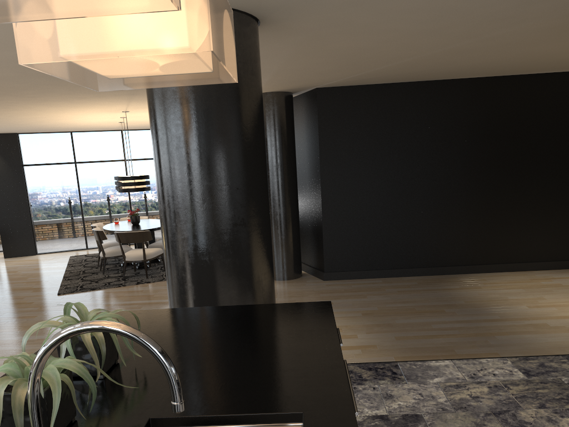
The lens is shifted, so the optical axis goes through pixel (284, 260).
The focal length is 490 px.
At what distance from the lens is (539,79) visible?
6641 millimetres

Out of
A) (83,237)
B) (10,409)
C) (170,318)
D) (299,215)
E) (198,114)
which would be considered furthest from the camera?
(83,237)

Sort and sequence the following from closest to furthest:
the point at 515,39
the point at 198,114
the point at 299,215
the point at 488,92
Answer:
1. the point at 198,114
2. the point at 515,39
3. the point at 488,92
4. the point at 299,215

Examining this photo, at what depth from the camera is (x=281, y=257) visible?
736 cm

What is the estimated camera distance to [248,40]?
10.9 feet

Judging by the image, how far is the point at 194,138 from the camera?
3171 millimetres

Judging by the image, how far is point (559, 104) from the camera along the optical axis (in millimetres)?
6696

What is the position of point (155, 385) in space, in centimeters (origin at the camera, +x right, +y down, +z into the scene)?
(-41, 39, 155)

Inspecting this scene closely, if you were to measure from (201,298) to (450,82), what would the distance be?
5.12 m

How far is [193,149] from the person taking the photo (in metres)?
3.18

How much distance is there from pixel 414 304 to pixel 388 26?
319cm

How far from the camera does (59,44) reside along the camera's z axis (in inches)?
53.1

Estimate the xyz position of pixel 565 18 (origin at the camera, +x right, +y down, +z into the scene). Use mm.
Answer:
(2240, -1928, 3911)

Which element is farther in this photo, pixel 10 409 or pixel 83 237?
pixel 83 237

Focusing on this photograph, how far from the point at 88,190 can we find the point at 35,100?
206 inches

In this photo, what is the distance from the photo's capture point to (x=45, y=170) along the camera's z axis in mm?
11169

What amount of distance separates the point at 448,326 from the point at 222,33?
4.22m

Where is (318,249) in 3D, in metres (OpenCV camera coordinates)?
(0.51, -0.16, 7.38)

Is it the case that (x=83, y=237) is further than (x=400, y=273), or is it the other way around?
(x=83, y=237)

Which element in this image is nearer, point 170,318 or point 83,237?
point 170,318

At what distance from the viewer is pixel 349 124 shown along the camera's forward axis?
269 inches

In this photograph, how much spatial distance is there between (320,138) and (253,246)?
150 inches

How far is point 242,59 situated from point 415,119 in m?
4.13
